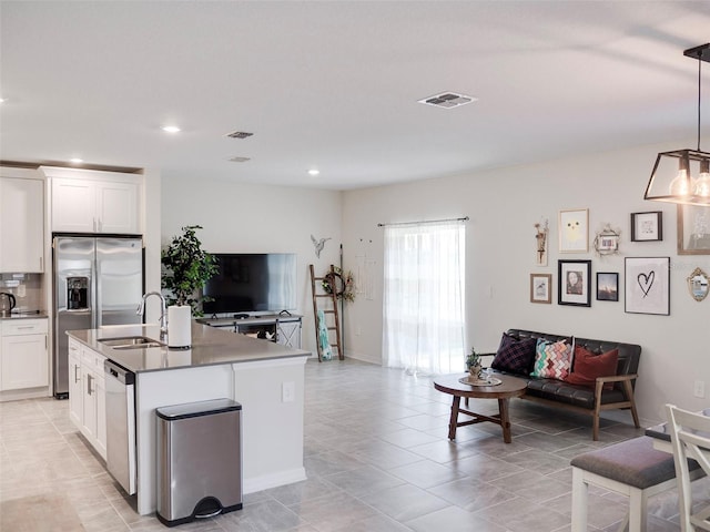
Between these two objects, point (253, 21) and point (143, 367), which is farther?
point (143, 367)

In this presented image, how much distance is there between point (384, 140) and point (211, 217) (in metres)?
3.68

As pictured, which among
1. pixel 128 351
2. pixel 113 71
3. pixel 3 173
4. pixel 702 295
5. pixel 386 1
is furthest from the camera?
pixel 3 173

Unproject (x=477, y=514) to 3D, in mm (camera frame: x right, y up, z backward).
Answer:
(734, -1492, -3539)

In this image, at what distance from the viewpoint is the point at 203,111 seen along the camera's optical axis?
4203 mm

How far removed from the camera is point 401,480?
409cm

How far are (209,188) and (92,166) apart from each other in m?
1.65

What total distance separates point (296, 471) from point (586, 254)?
3.65m

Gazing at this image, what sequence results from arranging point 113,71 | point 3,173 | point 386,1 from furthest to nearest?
point 3,173, point 113,71, point 386,1

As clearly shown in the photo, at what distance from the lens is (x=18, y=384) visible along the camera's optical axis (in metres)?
6.29

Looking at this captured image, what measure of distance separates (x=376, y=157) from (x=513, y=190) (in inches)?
65.7

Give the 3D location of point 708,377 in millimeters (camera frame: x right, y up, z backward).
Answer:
(2981, -941, -4984)

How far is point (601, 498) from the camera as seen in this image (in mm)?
3791

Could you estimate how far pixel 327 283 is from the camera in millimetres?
9109

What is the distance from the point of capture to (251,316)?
827 centimetres

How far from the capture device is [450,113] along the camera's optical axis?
4.24 meters

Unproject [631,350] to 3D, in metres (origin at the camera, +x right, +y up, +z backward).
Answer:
(2.51, -0.77, -5.36)

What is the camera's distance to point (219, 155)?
19.9ft

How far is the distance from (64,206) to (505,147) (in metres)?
4.71

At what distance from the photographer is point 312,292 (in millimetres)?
9023

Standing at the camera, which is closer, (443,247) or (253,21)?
(253,21)

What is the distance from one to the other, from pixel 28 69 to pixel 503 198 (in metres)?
4.96

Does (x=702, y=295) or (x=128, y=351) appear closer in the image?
(x=128, y=351)
